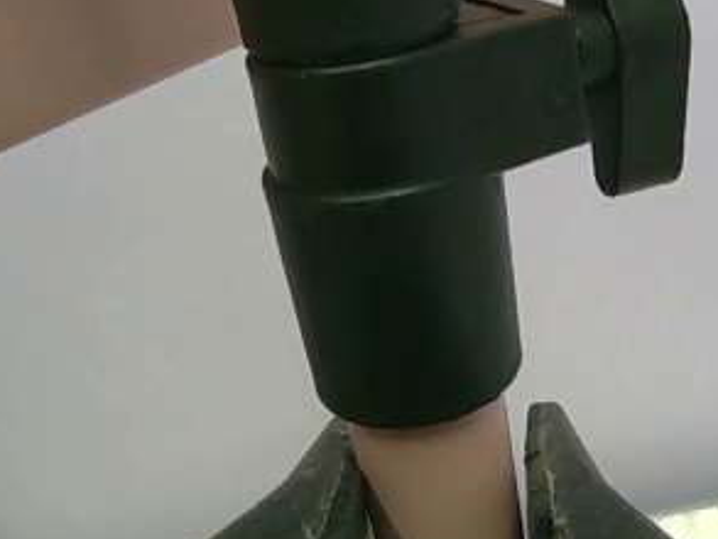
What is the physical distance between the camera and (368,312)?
3.95 inches

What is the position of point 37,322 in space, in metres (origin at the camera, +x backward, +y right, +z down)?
(-0.633, -0.197, 0.034)

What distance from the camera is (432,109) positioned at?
0.092 m

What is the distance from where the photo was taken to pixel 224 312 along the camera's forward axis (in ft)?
2.098

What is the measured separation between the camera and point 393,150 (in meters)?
0.093

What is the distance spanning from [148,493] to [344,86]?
633 millimetres

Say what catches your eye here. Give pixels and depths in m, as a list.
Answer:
- side knob (633, 25): 0.103 m
- black collar (388, 246): 0.097 m

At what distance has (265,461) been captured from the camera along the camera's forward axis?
68.3cm

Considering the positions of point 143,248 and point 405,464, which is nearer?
point 405,464

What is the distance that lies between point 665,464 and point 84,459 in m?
0.420

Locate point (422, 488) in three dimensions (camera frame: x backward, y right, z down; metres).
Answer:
(-0.111, 0.008, 0.025)

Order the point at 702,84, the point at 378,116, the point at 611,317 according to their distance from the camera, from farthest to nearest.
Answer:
the point at 611,317 → the point at 702,84 → the point at 378,116

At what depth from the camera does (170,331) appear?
642mm

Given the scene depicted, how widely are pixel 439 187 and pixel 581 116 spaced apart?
0.018 metres

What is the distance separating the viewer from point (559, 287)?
2.146 ft

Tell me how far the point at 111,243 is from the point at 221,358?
102 mm

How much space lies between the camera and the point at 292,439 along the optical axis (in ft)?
2.223

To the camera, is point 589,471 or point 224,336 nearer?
point 589,471
